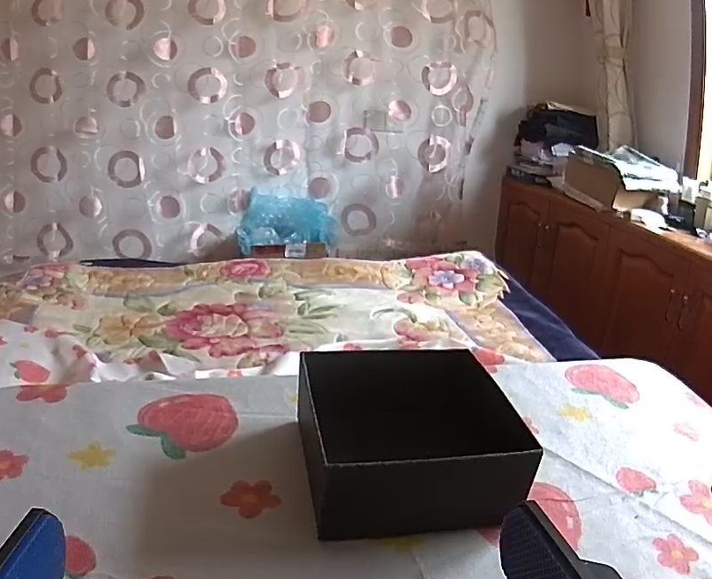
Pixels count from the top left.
(1) Estimate the distance that separates the surface at (365,340) and the surface at (329,233). (Unit: meters) Reply in plain English.
Solution: About 1.11 metres apart.
(2) distance camera the surface at (523,64)
(Unit: meters) Reply in plain English.
Solution: It's roughly 2.24 metres from the lens.
(3) How far is the surface at (544,232) to the surface at (398,29)? (Unit: meters) Reply in plain English.
Solution: About 1.01 metres, straight-line.
(4) How far away from the viewer does the surface at (329,233) sit? (Unit: meters) Reply in plain English.
Solution: Approximately 2.22 metres.
(5) Which of the surface at (365,340) and the surface at (398,29) is at the greater distance from the camera? Reply in plain English.
Solution: The surface at (398,29) is further away.
(6) the camera and the surface at (192,501) more than 0.75 metres apart?
Solution: no
(7) What's the camera's distance to the surface at (45,337)? (Unit: meters) Reply in plain English.
Solution: Looks like 1.00 metres.
(8) Determine whether the surface at (544,232) is located at a distance greater than 5 metres from the camera.
Solution: no
